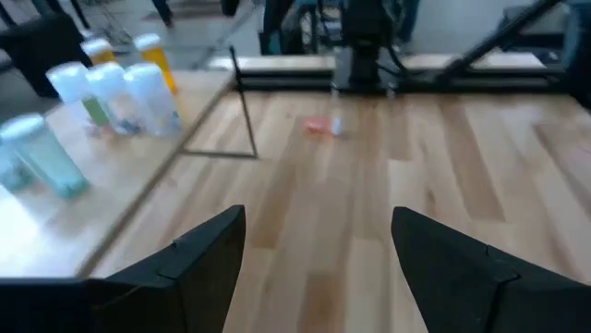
In this image, the bottle near (28, 135) sits on the gripper's left.
Your fingertips get to the white cap near (66, 75) if you move the hand twenty-two centimetres left, four centimetres up and nineteen centimetres forward.
The approach depth from the fingertips to the bottle near (28, 135) is about ten centimetres.
